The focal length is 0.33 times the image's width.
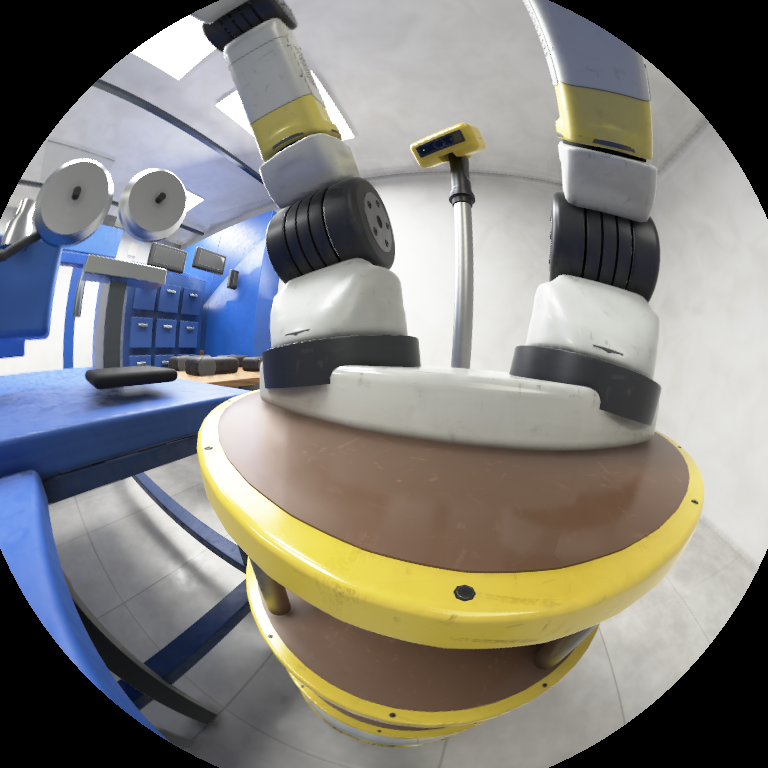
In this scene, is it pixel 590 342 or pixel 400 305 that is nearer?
pixel 590 342

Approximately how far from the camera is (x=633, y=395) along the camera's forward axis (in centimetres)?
11.9

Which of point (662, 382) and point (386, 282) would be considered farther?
point (662, 382)

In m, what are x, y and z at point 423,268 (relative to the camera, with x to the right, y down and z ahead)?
(0.396, -1.157, 2.321)

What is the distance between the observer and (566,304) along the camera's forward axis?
0.168 metres

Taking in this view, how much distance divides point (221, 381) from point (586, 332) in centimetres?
161.9

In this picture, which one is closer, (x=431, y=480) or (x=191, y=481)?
(x=431, y=480)

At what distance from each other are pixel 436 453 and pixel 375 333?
0.111 m

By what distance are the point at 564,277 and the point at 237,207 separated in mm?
4368

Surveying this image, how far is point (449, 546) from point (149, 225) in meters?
0.857

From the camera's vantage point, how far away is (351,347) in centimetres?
18.8

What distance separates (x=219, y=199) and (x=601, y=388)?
4332 mm

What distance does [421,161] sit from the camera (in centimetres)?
39.1

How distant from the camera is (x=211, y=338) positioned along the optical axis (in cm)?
271.6

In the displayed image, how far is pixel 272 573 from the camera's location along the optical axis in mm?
64

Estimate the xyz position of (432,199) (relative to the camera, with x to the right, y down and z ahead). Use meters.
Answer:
(0.530, -2.016, 2.204)

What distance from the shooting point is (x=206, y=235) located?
10.586 feet

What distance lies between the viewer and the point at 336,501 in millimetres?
90

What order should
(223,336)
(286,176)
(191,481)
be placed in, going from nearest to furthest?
(286,176)
(191,481)
(223,336)

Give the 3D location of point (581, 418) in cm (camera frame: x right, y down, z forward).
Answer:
(13.6, 2.4, 13.6)

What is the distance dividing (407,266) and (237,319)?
201.7cm

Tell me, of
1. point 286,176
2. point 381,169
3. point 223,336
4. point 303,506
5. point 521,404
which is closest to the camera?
point 303,506

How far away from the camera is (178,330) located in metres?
2.215
